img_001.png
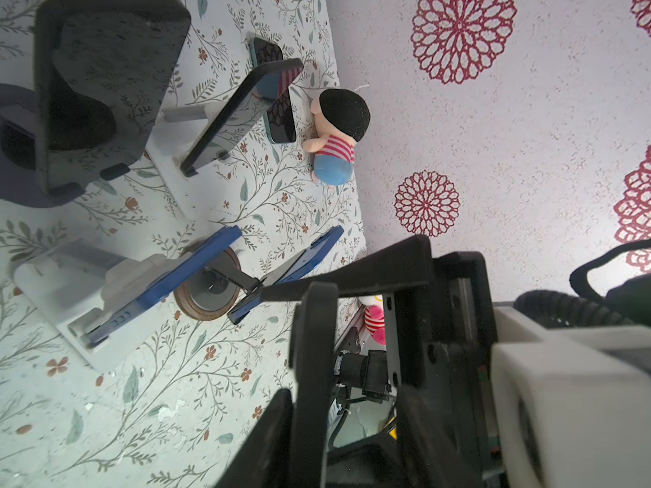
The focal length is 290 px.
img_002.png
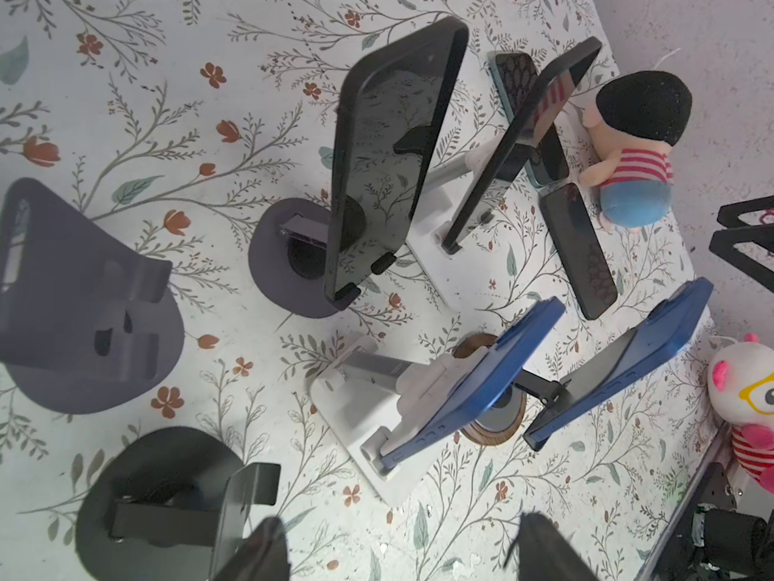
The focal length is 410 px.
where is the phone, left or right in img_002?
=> right
